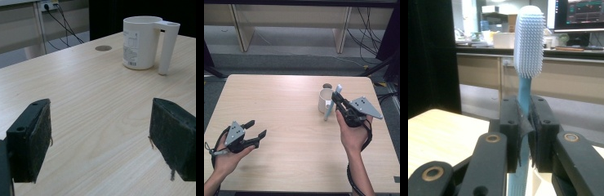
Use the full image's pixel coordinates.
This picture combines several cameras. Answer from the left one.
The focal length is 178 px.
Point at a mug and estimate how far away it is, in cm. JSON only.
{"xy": [140, 43], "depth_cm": 34.1}
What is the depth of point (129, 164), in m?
0.193
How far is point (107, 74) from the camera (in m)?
0.371
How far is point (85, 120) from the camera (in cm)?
25.6
